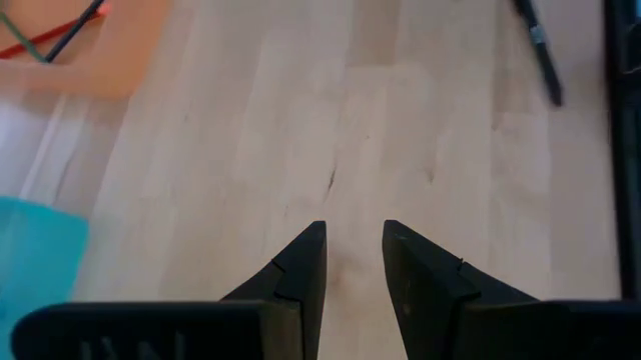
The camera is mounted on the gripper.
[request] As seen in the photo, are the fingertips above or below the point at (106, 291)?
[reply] Above.
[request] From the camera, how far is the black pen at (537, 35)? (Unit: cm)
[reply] ~30.5 cm.
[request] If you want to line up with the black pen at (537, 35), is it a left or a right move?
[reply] Right.
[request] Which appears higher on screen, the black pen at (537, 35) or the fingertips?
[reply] The black pen at (537, 35).
